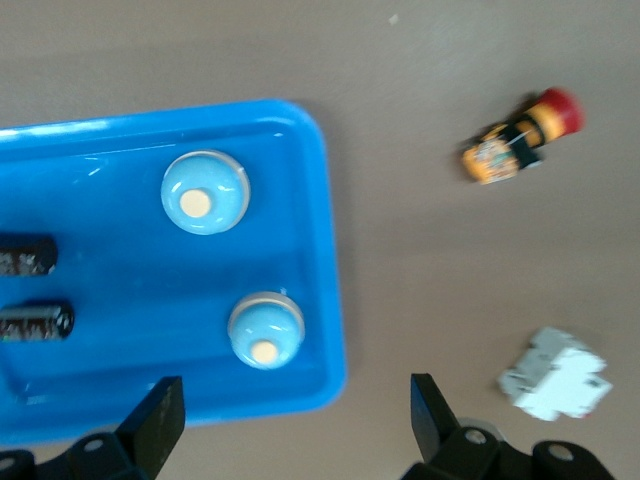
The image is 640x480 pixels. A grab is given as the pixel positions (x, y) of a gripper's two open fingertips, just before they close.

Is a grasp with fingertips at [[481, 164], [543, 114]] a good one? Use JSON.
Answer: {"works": false, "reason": "too_narrow"}

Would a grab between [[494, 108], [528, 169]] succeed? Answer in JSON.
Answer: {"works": true}

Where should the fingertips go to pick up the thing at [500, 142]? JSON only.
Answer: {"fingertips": [[482, 190], [550, 82]]}

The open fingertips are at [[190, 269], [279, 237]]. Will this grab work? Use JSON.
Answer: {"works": false, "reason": "misses"}

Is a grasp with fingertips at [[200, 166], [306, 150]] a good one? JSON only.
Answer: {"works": false, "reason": "finger_hits_object"}

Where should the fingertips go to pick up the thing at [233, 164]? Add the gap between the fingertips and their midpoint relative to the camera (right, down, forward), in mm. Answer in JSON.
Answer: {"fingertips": [[157, 202], [260, 182]], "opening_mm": 79, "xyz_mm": [-86, -37, 291]}

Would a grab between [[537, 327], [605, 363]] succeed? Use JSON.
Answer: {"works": true}

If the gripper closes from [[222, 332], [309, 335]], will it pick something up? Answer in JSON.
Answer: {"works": true}

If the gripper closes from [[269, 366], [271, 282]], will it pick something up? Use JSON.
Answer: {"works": true}

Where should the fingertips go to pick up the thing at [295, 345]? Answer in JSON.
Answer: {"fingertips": [[223, 301], [300, 358]]}

